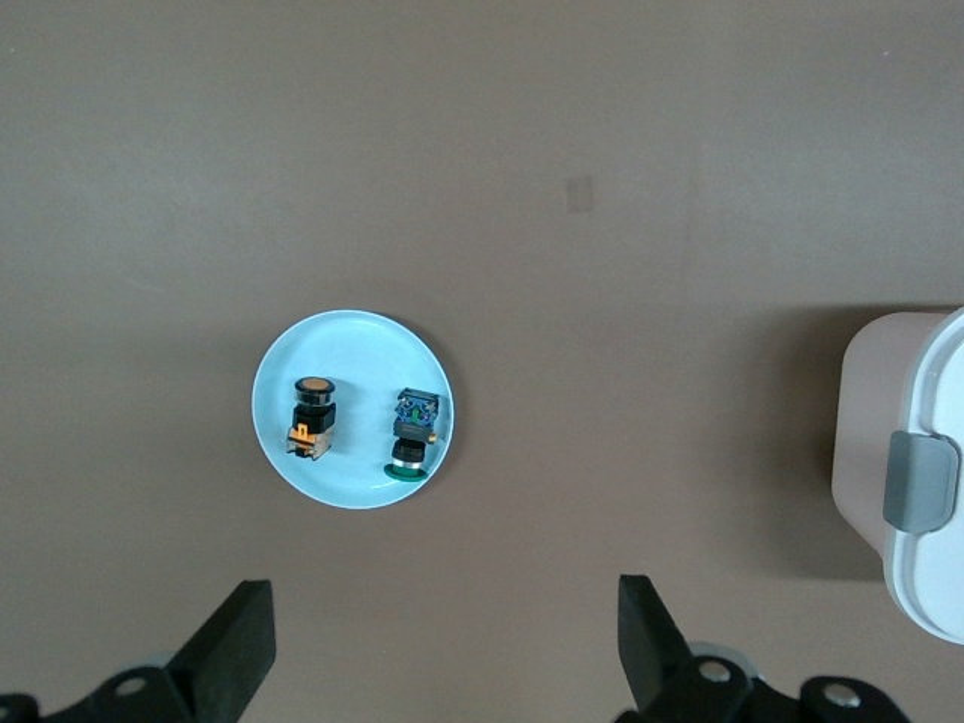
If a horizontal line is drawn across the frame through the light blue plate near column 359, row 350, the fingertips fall below it.
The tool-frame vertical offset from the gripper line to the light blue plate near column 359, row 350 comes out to 46 mm up.
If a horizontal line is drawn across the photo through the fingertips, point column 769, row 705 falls below it.
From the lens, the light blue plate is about 532 mm away.
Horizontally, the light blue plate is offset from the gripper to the left.
